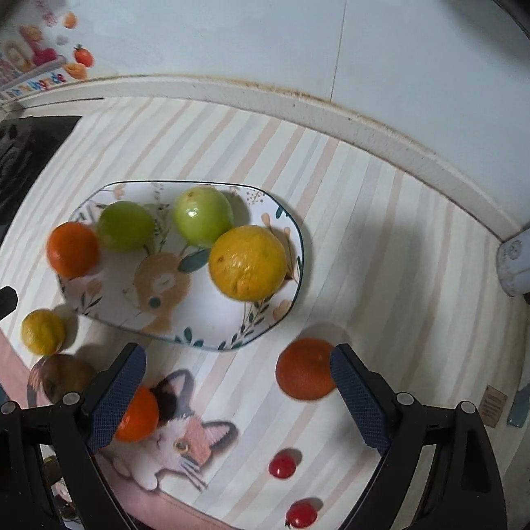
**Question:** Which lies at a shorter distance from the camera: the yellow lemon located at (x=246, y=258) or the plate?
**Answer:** The yellow lemon is the nearer one.

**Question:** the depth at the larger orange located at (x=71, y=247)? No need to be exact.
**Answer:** Approximately 9 in.

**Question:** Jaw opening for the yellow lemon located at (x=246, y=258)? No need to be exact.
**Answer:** I'd estimate 2 in.

